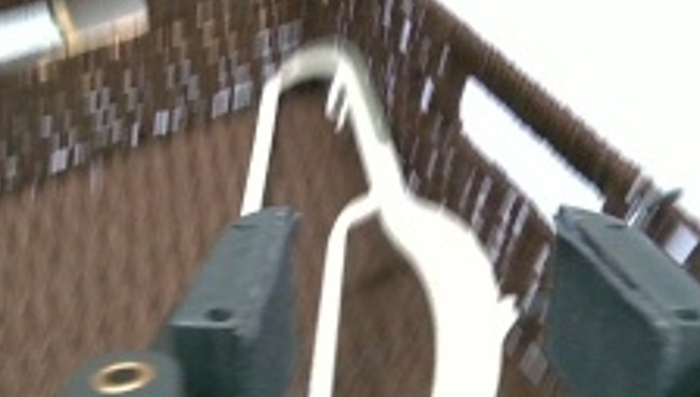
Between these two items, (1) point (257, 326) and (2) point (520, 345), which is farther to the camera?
(2) point (520, 345)

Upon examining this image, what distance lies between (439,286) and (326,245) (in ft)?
0.189

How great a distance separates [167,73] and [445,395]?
0.217 m

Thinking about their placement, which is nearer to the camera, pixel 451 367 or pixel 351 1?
pixel 451 367

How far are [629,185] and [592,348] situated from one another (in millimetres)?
116

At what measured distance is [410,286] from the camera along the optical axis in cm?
30.4

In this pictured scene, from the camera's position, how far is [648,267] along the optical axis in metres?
0.082

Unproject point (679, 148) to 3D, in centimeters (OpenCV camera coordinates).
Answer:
(17.5, -2.6, 35.9)

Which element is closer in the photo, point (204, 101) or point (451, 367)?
point (451, 367)

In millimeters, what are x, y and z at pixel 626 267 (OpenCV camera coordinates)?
(34, 8, 83)

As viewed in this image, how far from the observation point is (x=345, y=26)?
0.335 metres

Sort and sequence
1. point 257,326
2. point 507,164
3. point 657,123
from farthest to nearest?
point 657,123 → point 507,164 → point 257,326

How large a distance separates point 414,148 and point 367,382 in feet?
0.349

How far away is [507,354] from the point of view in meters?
0.279

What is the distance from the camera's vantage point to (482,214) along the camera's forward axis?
0.274 meters

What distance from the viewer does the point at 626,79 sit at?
400mm

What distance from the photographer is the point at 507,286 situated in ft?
0.894

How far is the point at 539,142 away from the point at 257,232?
14.2 centimetres

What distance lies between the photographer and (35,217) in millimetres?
344

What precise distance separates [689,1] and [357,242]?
296mm

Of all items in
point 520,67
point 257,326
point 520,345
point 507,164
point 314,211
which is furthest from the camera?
point 314,211

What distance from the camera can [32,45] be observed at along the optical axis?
333 mm

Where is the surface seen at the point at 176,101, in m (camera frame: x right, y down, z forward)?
(-0.094, -0.052, 0.371)
